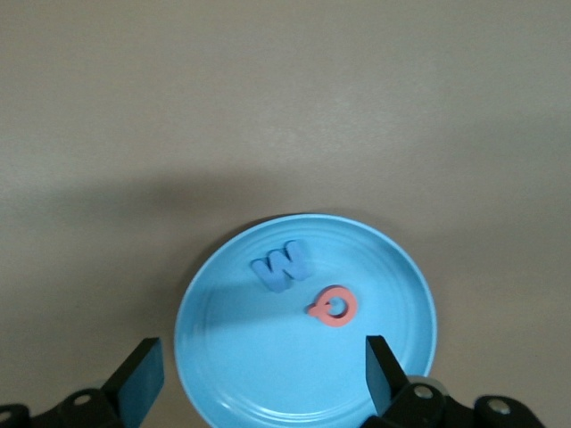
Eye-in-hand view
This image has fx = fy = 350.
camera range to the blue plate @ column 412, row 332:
27.6 cm.
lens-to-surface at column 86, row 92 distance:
24.3 cm.
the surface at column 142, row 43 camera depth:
24.2 cm.
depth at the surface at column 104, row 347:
27.1 cm.
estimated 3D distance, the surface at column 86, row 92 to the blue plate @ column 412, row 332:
30.6 cm.
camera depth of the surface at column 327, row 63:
25.3 cm.
